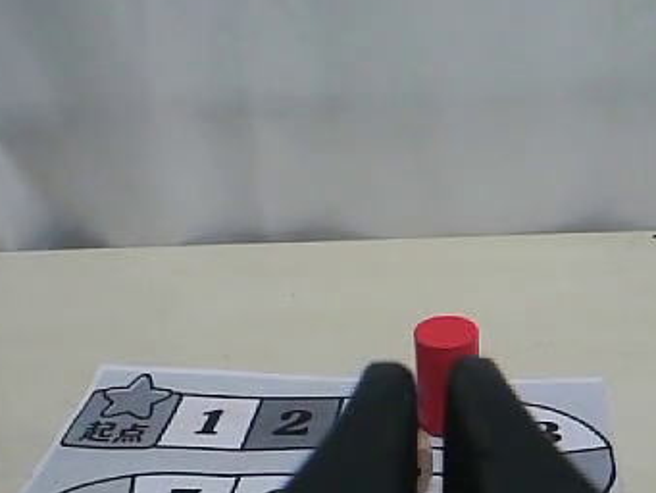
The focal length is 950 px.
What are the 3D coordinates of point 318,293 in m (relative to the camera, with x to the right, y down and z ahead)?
(-0.006, 0.033, 0.664)

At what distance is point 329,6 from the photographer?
0.668m

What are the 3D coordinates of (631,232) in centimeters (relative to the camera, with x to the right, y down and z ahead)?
(23.3, -1.1, 71.2)

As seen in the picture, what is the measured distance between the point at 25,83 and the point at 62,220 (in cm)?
11.3

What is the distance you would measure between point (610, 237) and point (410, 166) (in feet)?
0.527

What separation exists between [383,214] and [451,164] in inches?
2.63

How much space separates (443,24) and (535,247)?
0.587ft

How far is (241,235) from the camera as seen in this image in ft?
2.486

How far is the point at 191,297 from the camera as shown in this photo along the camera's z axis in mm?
674

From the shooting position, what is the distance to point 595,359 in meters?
0.555

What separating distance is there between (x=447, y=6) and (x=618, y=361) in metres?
0.274

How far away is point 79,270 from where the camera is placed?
730 millimetres

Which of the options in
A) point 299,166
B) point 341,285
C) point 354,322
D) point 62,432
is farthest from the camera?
point 299,166

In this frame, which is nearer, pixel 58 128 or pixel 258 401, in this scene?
pixel 258 401

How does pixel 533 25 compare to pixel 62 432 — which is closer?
pixel 62 432

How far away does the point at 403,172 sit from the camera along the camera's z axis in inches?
28.24

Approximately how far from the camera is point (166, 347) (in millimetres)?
613

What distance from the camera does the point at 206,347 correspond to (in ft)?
1.996

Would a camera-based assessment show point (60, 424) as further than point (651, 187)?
No

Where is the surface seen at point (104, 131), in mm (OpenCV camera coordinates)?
(-168, -87, 732)

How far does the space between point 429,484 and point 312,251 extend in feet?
0.962

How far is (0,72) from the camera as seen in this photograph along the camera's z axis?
0.720 metres

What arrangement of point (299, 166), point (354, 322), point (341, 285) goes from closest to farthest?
point (354, 322), point (341, 285), point (299, 166)
